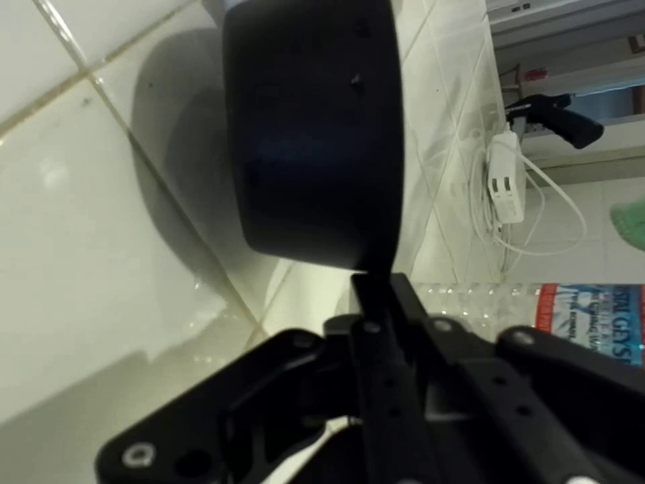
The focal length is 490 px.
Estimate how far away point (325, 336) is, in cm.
13.3
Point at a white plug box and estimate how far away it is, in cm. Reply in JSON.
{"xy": [506, 170], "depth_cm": 57.4}
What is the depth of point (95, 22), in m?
0.146
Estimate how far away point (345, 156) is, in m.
0.119
